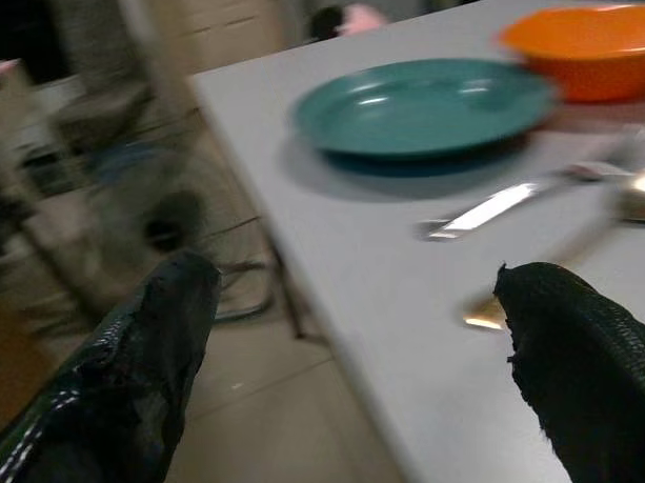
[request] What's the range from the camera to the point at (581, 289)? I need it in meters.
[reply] 0.077 m
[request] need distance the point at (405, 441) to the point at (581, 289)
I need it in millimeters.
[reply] 101 mm
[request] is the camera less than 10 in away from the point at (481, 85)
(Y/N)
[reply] N
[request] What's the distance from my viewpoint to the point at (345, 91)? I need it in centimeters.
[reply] 39.3 cm
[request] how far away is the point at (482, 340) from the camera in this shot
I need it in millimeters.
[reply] 180 mm
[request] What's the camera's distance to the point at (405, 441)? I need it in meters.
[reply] 0.153 m
